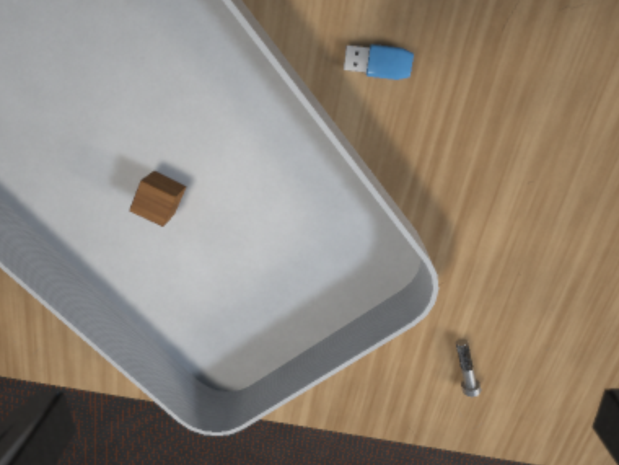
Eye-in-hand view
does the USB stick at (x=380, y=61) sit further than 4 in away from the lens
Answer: yep
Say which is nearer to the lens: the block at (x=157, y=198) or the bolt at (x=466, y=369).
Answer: block
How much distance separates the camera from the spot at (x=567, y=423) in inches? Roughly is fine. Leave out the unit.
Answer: 12
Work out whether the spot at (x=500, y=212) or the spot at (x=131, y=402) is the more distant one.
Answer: spot at (x=131, y=402)
